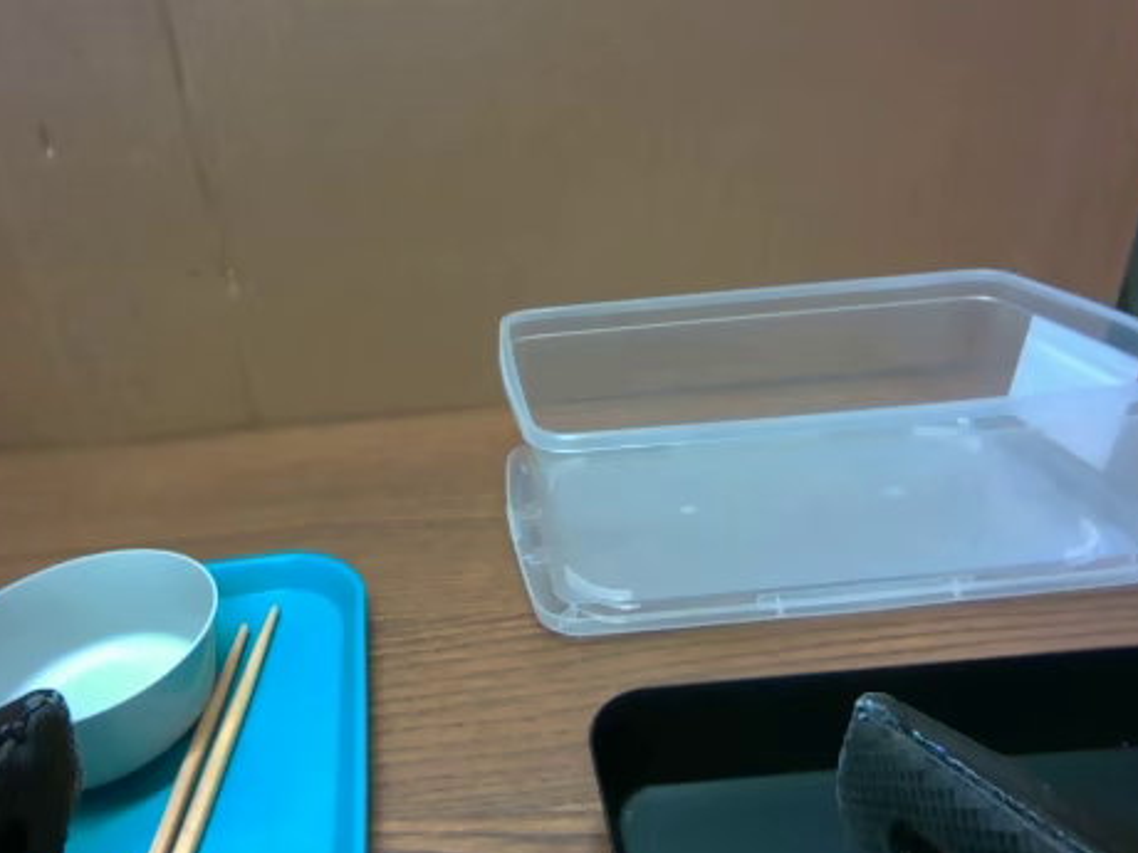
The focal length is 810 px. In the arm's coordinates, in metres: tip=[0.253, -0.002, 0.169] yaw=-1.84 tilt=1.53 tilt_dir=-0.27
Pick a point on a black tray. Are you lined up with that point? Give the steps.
Black tray: at (1124, 720)
Spot straight below the gripper: below the picture
Gap right in the picture ≈ 0.233 m
Gap up in the picture ≈ 0.150 m
Picture right, in the arm's axes = (cos(yaw), sin(yaw)) = (cos(-1.84), sin(-1.84)) = (-0.266, -0.964)
Picture up, in the arm's axes = (-sin(yaw), cos(yaw)) = (0.964, -0.266)
Move = gap right * picture right + gap up * picture up = 0.233 * (-0.266, -0.964) + 0.150 * (0.964, -0.266) = (0.083, -0.265) m
Target = tip + move = (0.253, -0.002) + (0.083, -0.265) = (0.336, -0.267) m
Distance to move = sqrt(0.083^2 + (-0.265)^2) = 0.278 m
Lined up (within 0.02 m)? 0.278 >= 0.02, so no
